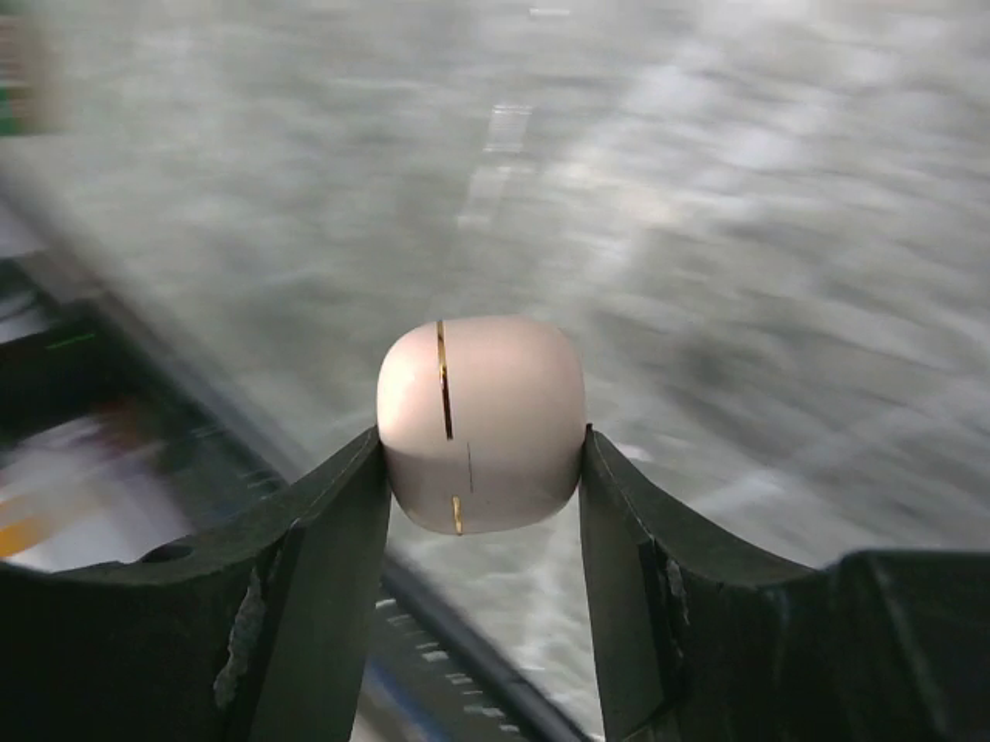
(1) Tell me the width of the small white earbud in the real world. Reply in plain English.
Solution: Looks like 4.3 cm.
(2) Work out how far the small white earbud is from the camera's viewpoint. Reply in plain English.
Solution: Around 12.2 cm.
